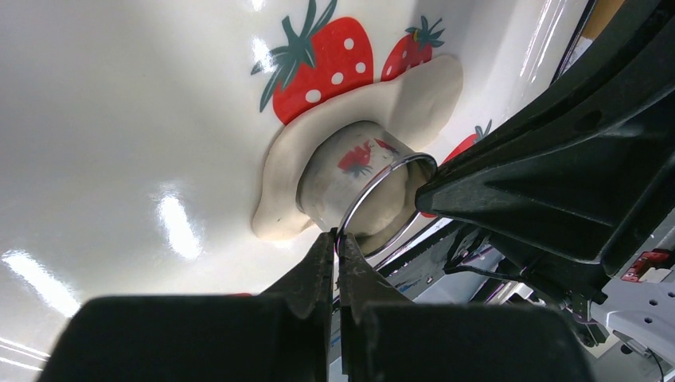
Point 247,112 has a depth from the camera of 4.6 inches.
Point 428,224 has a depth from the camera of 12.3 inches.
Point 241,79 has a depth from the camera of 4.2 inches.
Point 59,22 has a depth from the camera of 2.8 inches.
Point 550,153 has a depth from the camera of 4.8 inches.
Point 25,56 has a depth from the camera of 2.8 inches.
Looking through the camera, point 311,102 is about 5.2 inches away.
